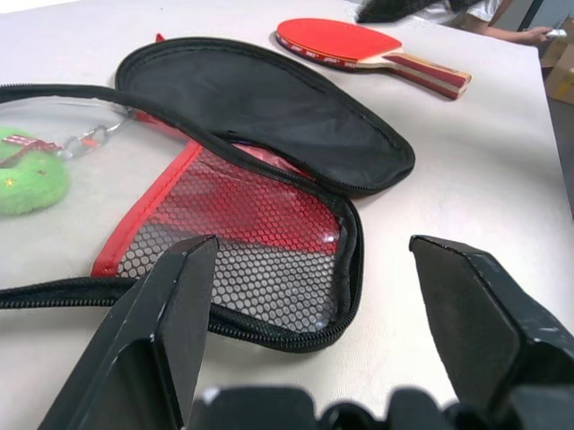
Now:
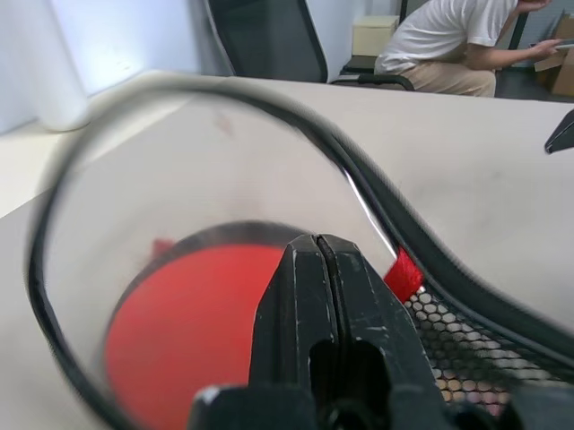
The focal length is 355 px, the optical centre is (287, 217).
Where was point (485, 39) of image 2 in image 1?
[481, 13]
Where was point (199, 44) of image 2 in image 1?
out of view
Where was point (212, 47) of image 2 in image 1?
out of view
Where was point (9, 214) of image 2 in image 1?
[31, 11]
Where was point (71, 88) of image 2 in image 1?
out of view
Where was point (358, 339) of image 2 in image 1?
on the gripper
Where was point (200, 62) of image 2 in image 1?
out of view
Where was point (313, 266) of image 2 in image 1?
on the gripper
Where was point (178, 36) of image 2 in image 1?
out of view
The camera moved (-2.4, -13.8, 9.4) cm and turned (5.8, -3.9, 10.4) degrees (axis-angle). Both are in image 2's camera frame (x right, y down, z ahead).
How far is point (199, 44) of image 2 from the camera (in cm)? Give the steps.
Match in image 1: out of view, so can't triangulate
Estimated depth ≈ 92.3 cm
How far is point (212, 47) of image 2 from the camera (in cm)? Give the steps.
Match in image 1: out of view, so can't triangulate
Estimated depth ≈ 97.5 cm
